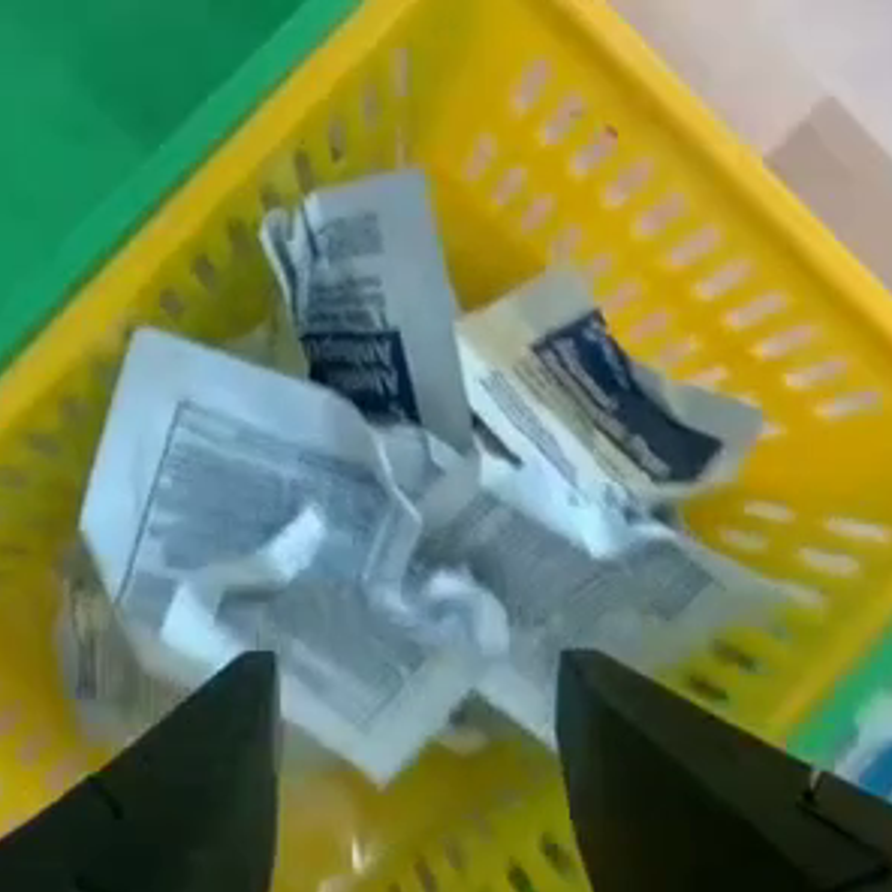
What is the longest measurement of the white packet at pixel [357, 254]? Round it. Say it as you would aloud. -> four centimetres
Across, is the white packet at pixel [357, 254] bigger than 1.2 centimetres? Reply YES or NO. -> YES
